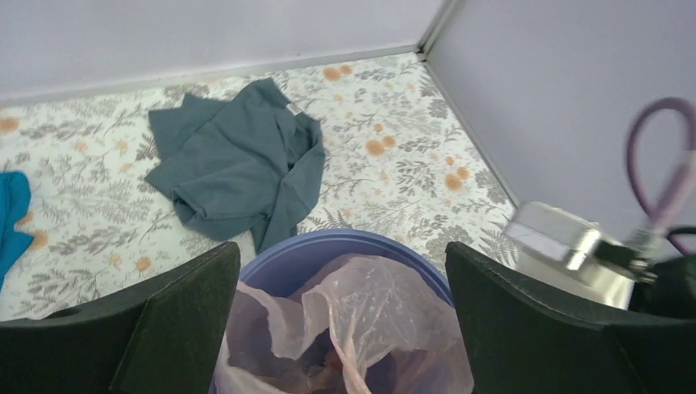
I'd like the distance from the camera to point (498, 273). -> 10.4 centimeters
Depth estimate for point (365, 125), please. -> 74.4 centimeters
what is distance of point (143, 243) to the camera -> 52.3 centimeters
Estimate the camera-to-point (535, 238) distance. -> 18.2 centimeters
